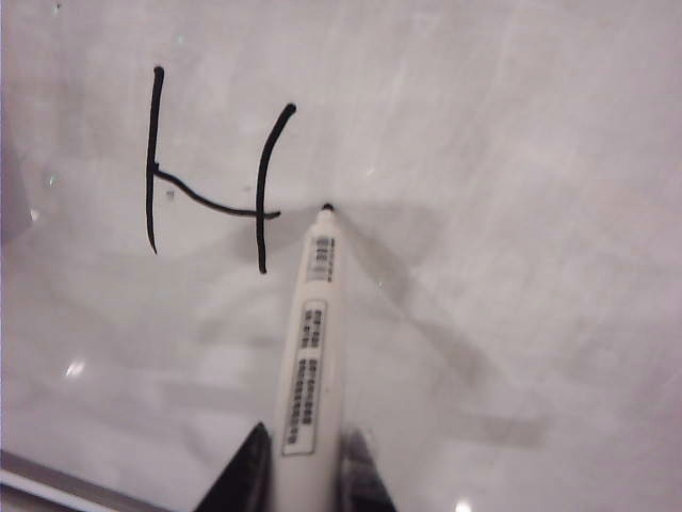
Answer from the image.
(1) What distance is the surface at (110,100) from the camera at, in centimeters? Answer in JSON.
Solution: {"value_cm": 17.8}
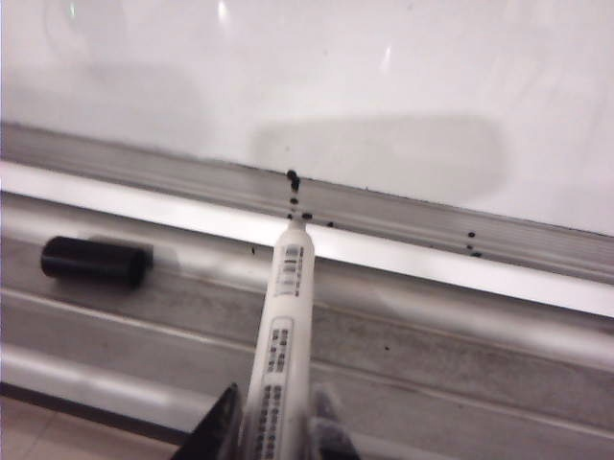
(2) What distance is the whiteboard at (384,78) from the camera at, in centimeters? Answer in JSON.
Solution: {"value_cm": 12.4}
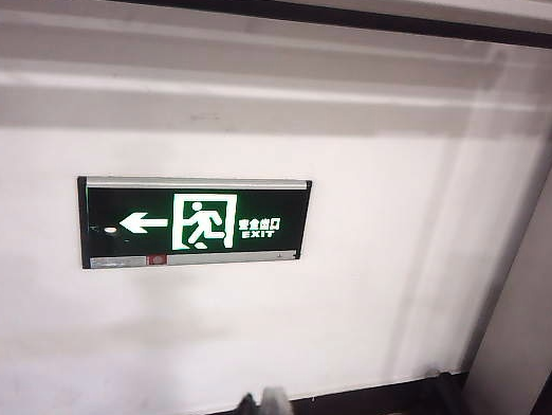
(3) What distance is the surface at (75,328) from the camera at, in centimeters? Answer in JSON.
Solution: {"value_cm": 66.6}
